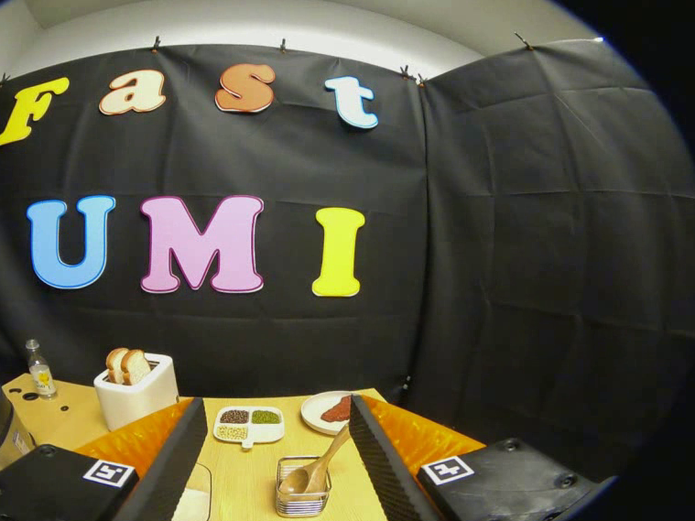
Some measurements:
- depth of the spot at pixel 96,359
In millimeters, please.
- 589 mm
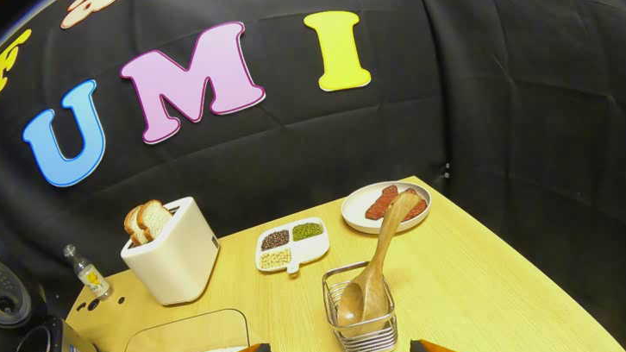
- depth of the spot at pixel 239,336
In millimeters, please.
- 346 mm
